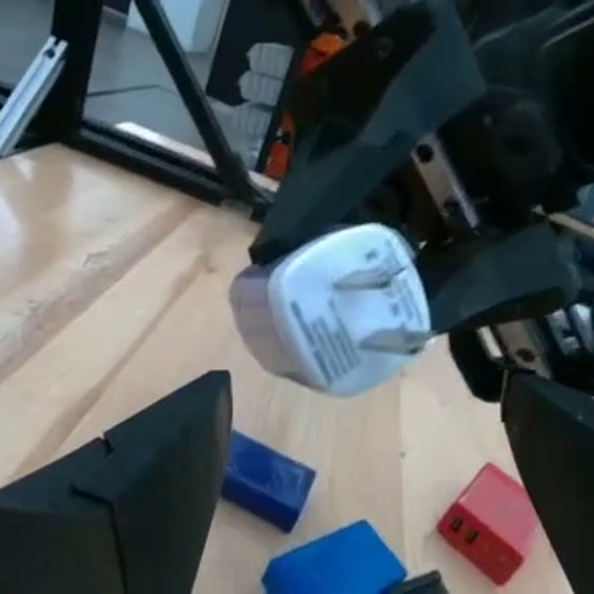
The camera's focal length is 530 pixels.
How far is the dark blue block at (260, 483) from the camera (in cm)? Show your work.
Actual span ~ 3.2 cm
Edges: (248, 508), (276, 452)
Apparent span = sqrt((276 - 248)**2 + (508 - 452)**2) = 63 px
Depth = focal length * actual span / apparent span = 530 * 3.2 / 63 = 26.9 cm
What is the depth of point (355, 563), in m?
0.245
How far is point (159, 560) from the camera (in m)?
0.071
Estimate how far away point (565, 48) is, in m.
0.153
